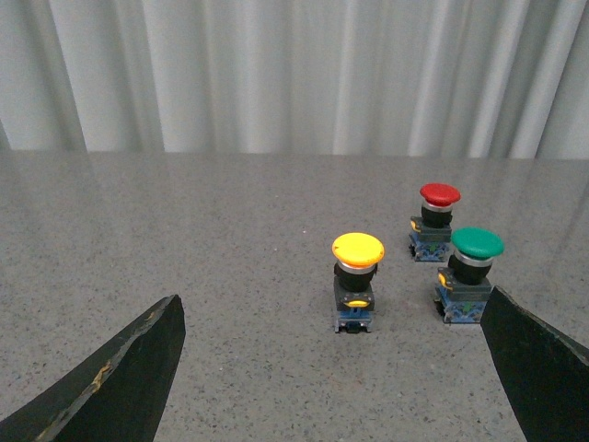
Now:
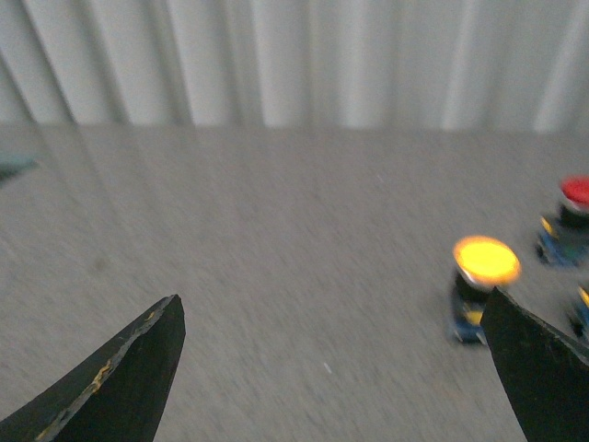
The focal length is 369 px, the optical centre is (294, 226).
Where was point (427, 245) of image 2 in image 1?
[318, 251]
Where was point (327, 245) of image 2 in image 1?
[224, 257]
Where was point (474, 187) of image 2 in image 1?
[360, 201]
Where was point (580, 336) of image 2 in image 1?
[443, 316]
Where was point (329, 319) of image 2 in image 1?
[224, 323]
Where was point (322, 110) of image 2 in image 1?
[222, 137]
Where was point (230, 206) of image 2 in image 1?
[124, 227]
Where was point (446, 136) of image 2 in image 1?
[337, 160]
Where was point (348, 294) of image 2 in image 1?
[243, 299]
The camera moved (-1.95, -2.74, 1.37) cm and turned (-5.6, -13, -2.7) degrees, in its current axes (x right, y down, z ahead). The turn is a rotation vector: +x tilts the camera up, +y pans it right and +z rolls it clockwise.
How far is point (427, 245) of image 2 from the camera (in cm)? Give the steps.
Same point in image 1: (318, 251)
Lens distortion: small
Corrected for the turn = (318, 251) rotated by (5.6, 13, 2.7) degrees = (404, 218)
Shift in y = 218 - 245 = -27 px
Pixels from centre = 218 - 226 = -8 px
Depth = (focal length * move down - pixels from centre * move ahead) / shift = (369 * (-2.74) - (-8) * 1.37) / (-27) = (-1011.06 - (-10.96)) / (-27) = -1000.1 / (-27) = 37.0 cm
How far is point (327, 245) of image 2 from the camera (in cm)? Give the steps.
Same point in image 1: (224, 257)
Lens distortion: small
Corrected for the turn = (224, 257) rotated by (5.6, 13, 2.7) degrees = (308, 219)
Shift in y = 219 - 245 = -26 px
Pixels from centre = 219 - 226 = -7 px
Depth = (focal length * move down - pixels from centre * move ahead) / shift = (369 * (-2.74) - (-7) * 1.37) / (-26) = (-1011.06 - (-9.59)) / (-26) = -1001.47 / (-26) = 38.5 cm
